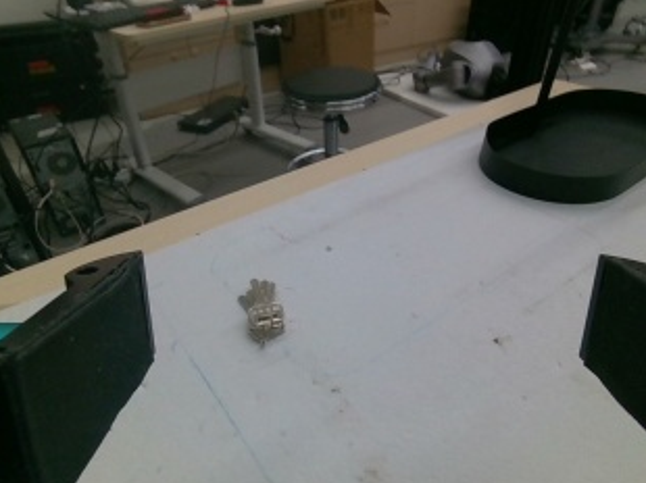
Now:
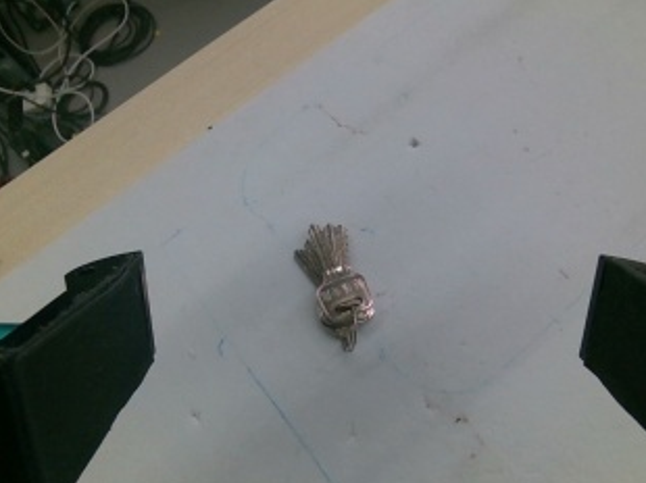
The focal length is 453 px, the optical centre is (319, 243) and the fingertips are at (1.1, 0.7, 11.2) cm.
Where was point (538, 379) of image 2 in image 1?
[391, 369]
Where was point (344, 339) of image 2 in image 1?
[262, 343]
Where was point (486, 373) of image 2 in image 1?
[356, 364]
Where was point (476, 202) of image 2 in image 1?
[363, 278]
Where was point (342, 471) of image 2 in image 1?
[244, 419]
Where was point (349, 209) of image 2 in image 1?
[280, 277]
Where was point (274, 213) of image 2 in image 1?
[229, 277]
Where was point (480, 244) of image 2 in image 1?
[362, 298]
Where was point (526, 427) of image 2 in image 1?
[380, 396]
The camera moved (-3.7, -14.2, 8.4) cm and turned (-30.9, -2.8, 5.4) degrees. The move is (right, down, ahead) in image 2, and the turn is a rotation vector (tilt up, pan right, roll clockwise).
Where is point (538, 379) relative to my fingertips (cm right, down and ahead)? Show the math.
In image 1: (391, 369)
Lens distortion: small
Corrected for the turn = (391, 369) rotated by (30.9, 2.8, -5.4) degrees = (415, 110)
Parallax in y = 110 − 379 = -269 px
Pixels from centre = 110 − 243 = -133 px
Depth = (focal length × move down − pixels from centre × move ahead) / parallax = (453 × (-14.2) − (-133) × 8.4) / (-269) = (-6432.6 − (-1117.2)) / (-269) = -5315.4 / (-269) = 19.8 cm
Right of the camera = (x − centre x) × depth / focal length = (538 − 319) × 19.8 / 453 = 9.6 cm
Down from the camera = (y − centre y) × depth / focal length = (379 − 243) × 19.8 / 453 = 5.9 cm
Offset = (right, down, depth) − fingertips = (9.6, 5.9, 19.8) − (1.1, 0.7, 11.2) = (8.5, 5.2, 8.6) cm
Between the fingers? no
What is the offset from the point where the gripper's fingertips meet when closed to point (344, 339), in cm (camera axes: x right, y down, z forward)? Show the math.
In image 1: (262, 343)
Lens distortion: small
Corrected for the turn = (262, 343) rotated by (30.9, 2.8, -5.4) degrees = (282, 96)
Parallax in y = 96 − 339 = -243 px
Pixels from centre = 96 − 243 = -147 px
Depth = (focal length × move down − pixels from centre × move ahead) / parallax = (453 × (-14.2) − (-147) × 8.4) / (-243) = (-6432.6 − (-1234.8)) / (-243) = -5197.8 / (-243) = 21.4 cm
Right of the camera = (x − centre x) × depth / focal length = (344 − 319) × 21.4 / 453 = 1.2 cm
Down from the camera = (y − centre y) × depth / focal length = (339 − 243) × 21.4 / 453 = 4.5 cm
Offset = (right, down, depth) − fingertips = (1.2, 4.5, 21.4) − (1.1, 0.7, 11.2) = (0.1, 3.8, 10.2) cm
Between the fingers? no
